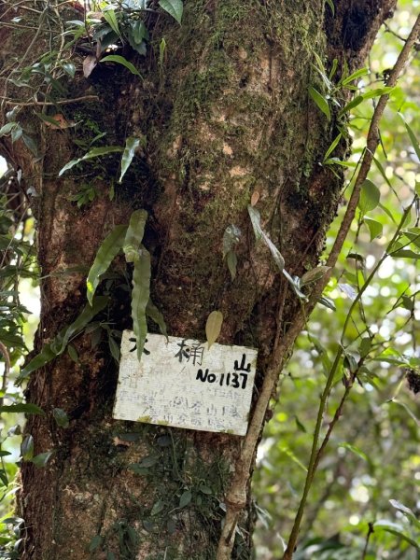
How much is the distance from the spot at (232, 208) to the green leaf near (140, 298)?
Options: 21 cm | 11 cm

21 cm

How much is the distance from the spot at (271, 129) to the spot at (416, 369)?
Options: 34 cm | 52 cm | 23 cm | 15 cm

52 cm

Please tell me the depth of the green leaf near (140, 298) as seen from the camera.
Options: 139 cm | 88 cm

139 cm

